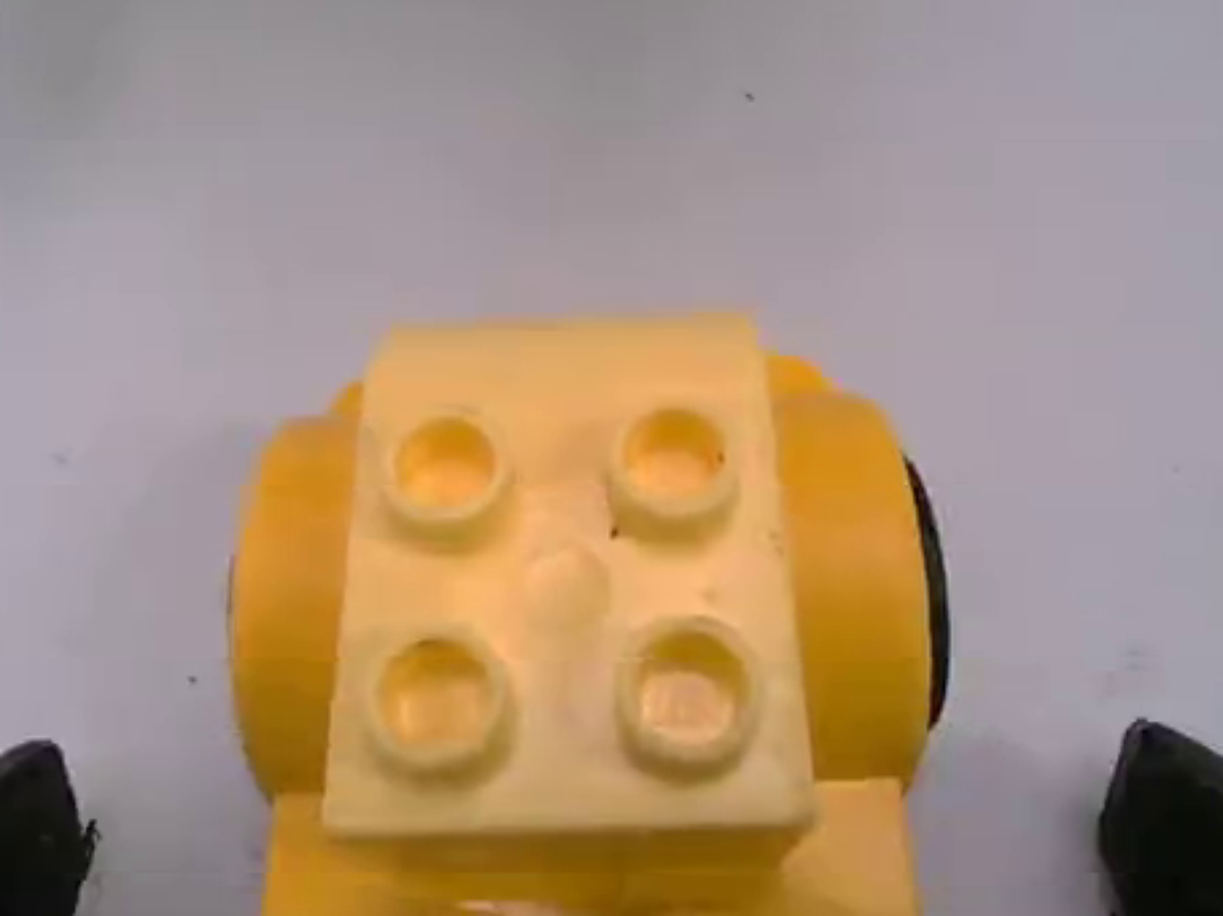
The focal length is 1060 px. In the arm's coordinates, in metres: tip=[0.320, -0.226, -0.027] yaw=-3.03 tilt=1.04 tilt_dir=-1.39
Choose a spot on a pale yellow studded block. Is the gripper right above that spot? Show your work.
Pale yellow studded block: pixel (567, 591)
Going straight down, the gripper lands at: (591, 790)
Offset right in the picture ≈ 0.002 m
Offset up in the picture ≈ 0.007 m
Picture right, in the arm's axes = (cos(yaw), sin(yaw)) = (cos(-3.03), sin(-3.03)) = (-0.994, -0.111)
Picture up, in the arm's axes = (-sin(yaw), cos(yaw)) = (0.111, -0.994)
Move = offset right × picture right + offset up × picture up = 0.002 × (-0.994, -0.111) + 0.007 × (0.111, -0.994) = (-0.001, -0.007) m
New position = tip + move = (0.320, -0.226) + (-0.001, -0.007) = (0.319, -0.233) m
Distance to move = √((-0.001)² + (-0.007)²) = 0.007 m
Lined up (within 0.02 m)? 0.007 < 0.02, so yes
